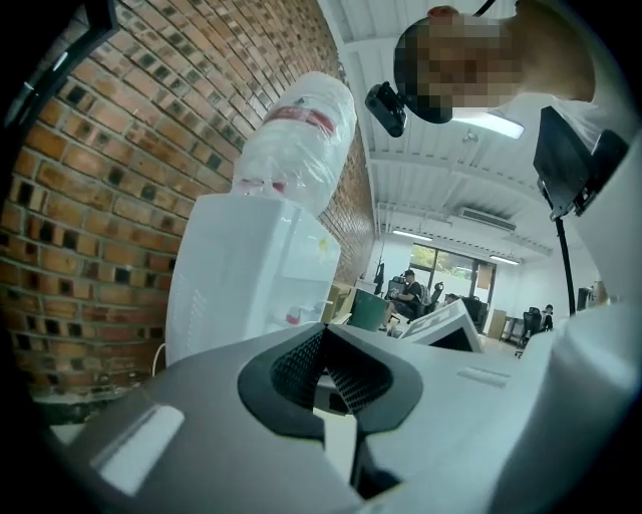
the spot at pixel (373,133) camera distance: 74.4 inches
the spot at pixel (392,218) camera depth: 157.7 inches
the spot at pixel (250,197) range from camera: 7.5 inches
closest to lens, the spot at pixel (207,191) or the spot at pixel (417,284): The spot at pixel (207,191)
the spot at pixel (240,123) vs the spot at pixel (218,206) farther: The spot at pixel (240,123)
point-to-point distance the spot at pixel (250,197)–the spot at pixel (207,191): 14.3 inches
